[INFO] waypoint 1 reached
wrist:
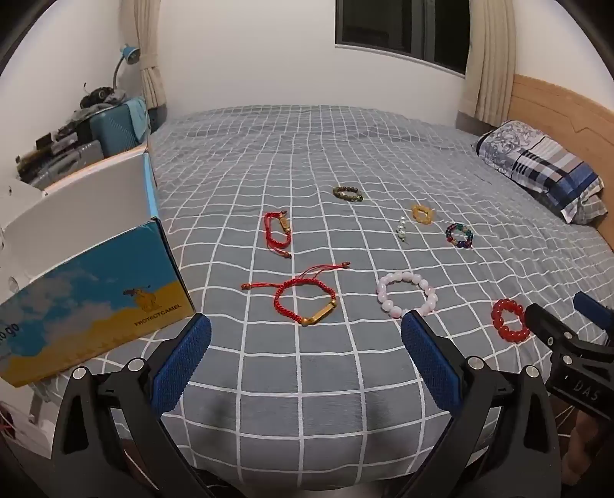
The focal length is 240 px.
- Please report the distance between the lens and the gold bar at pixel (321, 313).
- 221 millimeters.
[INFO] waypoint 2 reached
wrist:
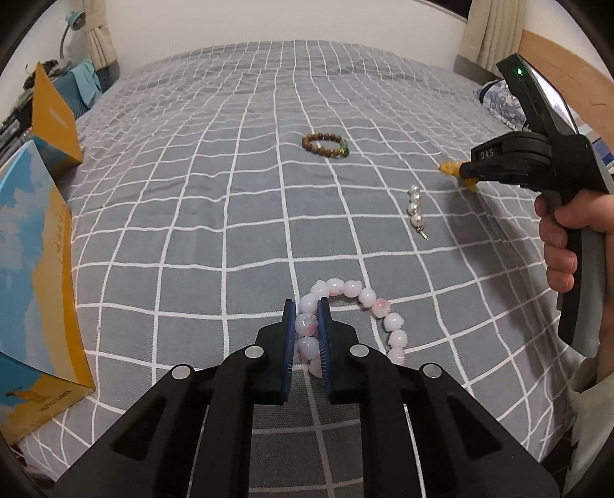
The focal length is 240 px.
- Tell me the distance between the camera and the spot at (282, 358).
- 78 millimeters.
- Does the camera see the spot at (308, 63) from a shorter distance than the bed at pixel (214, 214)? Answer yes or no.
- No.
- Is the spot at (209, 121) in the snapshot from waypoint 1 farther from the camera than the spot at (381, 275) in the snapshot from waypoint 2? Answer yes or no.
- Yes.
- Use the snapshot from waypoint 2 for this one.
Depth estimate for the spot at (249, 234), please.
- 175 millimeters.
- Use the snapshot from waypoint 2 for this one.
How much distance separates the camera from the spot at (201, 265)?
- 158 millimeters.
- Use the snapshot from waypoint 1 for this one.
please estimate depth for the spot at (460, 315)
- 212 millimeters.
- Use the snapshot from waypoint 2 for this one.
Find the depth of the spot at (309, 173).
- 215 millimeters.
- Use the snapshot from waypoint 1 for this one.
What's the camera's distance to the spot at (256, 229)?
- 327 millimeters.
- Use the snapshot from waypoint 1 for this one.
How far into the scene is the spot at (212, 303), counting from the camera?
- 224 millimeters.
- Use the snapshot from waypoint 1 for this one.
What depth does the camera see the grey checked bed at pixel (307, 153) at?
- 656 millimeters.
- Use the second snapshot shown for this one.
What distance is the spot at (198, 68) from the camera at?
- 577 millimeters.
